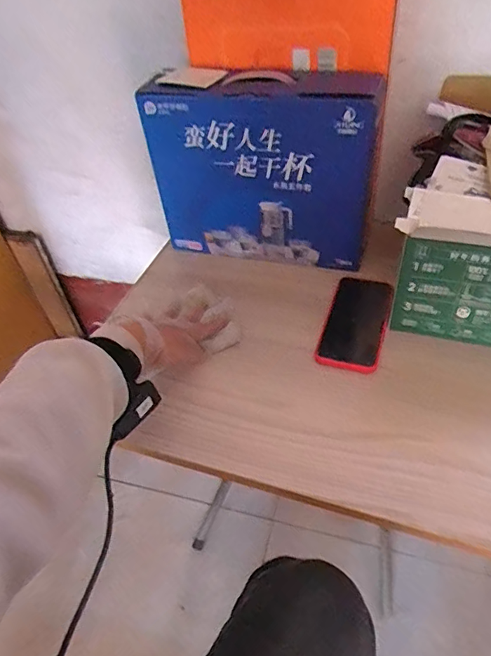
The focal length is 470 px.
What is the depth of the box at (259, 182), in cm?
66.5
